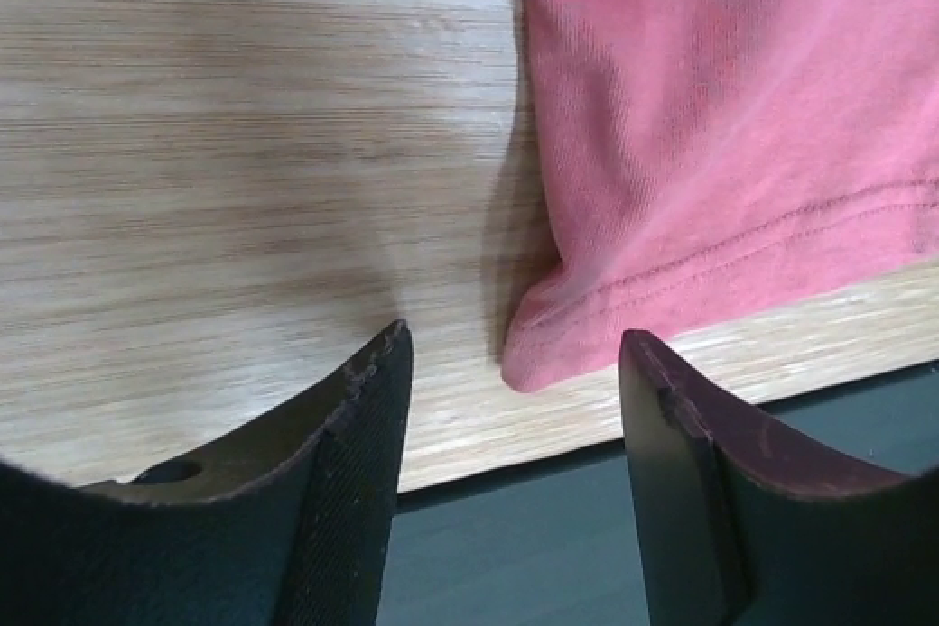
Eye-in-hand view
Tell me which way, left or right, the TCP should go for the pink cloth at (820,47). -> right
How far must you still advance to be level with the pink cloth? -> 58 mm
